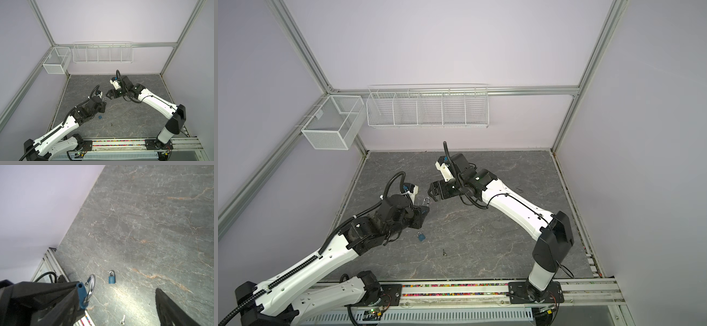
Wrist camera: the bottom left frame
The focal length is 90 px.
(1) Where's the small key @ column 123, row 319 relative to the claw, left or right? Answer in JSON.
Solution: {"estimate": "right"}
(2) Please estimate how far the small key @ column 123, row 319 lies ahead of the gripper tips along its pointing axis. I need it in inches. Answer in JSON.
Solution: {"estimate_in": 3.9}
